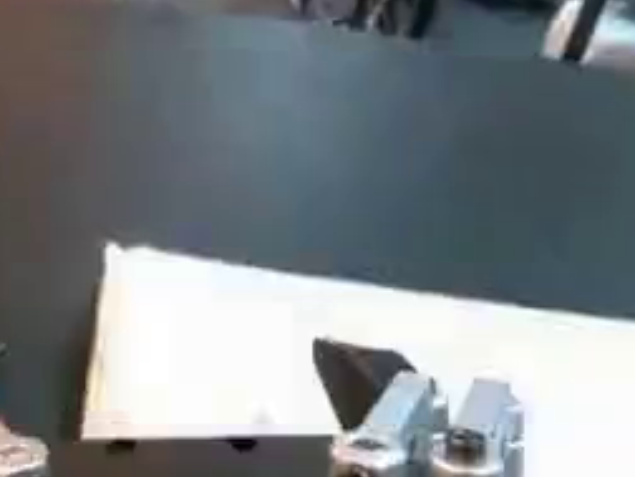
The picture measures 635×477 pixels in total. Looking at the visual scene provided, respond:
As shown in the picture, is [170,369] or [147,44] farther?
[147,44]

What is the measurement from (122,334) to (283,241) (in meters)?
0.102

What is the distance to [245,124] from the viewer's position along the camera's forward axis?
1.423ft

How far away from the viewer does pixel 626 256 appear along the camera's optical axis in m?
0.408

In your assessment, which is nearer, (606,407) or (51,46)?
(606,407)

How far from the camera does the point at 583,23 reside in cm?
258.8

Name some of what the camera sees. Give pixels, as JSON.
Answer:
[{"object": "T-shirt", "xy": [535, 427]}]

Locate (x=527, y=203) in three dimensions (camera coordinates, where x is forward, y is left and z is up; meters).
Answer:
(0.430, -0.097, 0.018)

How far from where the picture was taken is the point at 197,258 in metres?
0.324

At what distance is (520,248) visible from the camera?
0.393 meters

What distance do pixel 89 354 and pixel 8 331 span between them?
28 mm

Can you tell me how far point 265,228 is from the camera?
1.178 feet

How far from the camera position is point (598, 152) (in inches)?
19.70

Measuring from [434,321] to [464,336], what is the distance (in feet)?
0.038

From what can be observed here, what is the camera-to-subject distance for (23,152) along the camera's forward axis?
0.361m

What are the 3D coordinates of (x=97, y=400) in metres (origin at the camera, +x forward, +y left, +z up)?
(0.237, 0.063, -0.047)

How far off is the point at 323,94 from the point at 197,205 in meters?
0.155

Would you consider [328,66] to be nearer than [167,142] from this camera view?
No
